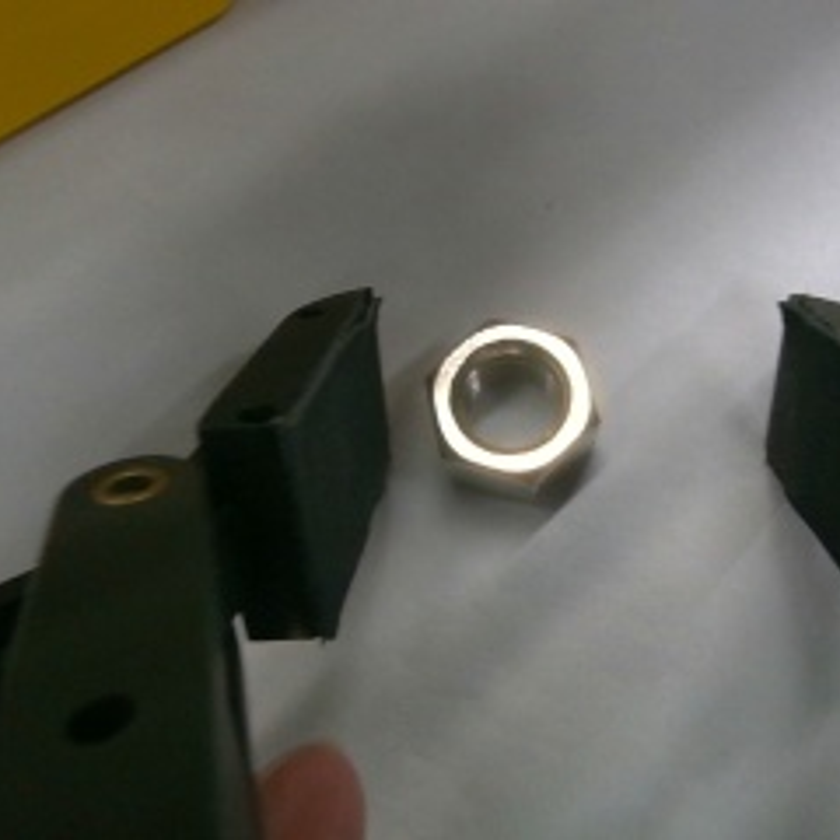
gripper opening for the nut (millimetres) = 20
